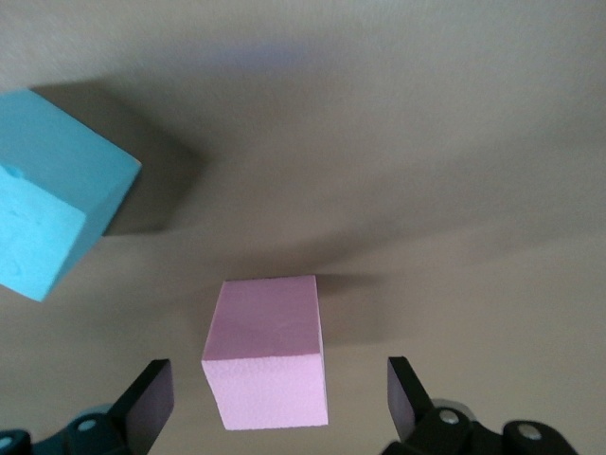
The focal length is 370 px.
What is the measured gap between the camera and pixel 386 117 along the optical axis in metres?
0.179

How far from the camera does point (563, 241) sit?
21.4cm

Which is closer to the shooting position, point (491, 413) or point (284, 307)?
point (284, 307)

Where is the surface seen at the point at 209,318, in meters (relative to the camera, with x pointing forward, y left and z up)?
(0.247, 0.065, -0.061)

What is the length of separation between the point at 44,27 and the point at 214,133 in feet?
0.273

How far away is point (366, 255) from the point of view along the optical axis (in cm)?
22.0

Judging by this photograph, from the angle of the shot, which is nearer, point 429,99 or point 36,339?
point 429,99

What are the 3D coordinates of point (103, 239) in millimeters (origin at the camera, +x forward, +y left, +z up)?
(216, 120, -6)

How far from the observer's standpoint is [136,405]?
11.7cm

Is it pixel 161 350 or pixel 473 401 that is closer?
pixel 161 350

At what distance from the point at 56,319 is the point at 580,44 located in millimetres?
339

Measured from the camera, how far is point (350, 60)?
16.5 cm

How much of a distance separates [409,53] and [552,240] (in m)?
0.140

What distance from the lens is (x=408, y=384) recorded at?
0.411ft

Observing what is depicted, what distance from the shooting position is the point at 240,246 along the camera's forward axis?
8.58 inches

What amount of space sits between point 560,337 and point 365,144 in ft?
0.665

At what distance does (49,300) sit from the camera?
0.240 meters

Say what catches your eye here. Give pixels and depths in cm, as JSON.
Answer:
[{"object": "light blue block", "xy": [52, 191], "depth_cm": 14.2}, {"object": "pink block", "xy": [268, 350], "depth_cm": 17.9}]
